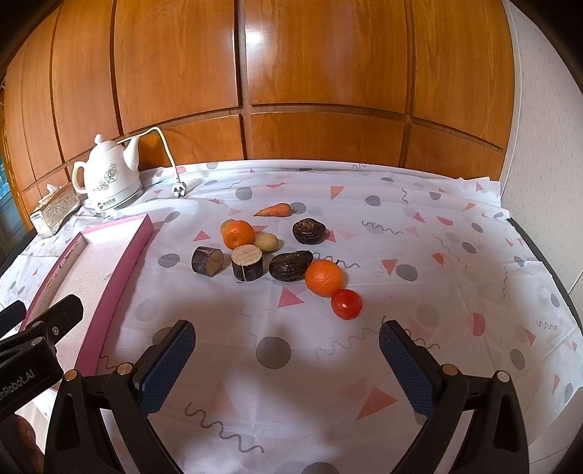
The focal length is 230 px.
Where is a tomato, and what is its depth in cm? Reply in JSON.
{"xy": [346, 303], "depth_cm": 19.7}
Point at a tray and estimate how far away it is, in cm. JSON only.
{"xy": [120, 270], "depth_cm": 22.4}
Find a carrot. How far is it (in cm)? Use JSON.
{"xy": [273, 210], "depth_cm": 34.5}
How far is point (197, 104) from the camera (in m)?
0.41
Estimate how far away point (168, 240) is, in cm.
29.8
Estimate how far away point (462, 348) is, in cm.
16.0
